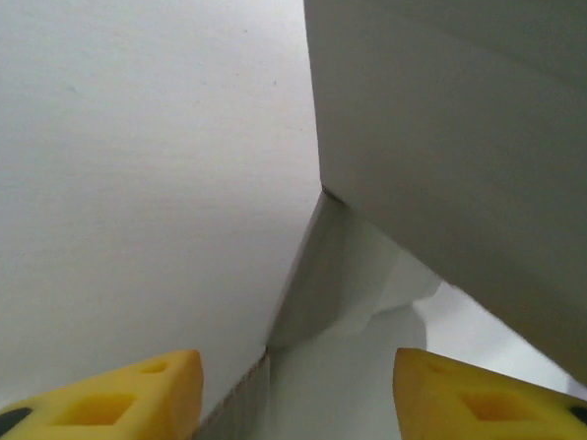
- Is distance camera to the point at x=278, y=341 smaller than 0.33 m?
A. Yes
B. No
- A. Yes
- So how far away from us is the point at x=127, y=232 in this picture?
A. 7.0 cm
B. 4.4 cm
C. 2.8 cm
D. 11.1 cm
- D. 11.1 cm
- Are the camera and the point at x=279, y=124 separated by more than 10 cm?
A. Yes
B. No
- A. Yes
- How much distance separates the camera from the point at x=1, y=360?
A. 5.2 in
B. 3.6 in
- B. 3.6 in
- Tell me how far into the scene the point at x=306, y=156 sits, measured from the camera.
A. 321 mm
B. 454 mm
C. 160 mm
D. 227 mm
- C. 160 mm
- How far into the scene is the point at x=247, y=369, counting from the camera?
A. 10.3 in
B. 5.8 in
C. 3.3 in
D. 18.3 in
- B. 5.8 in
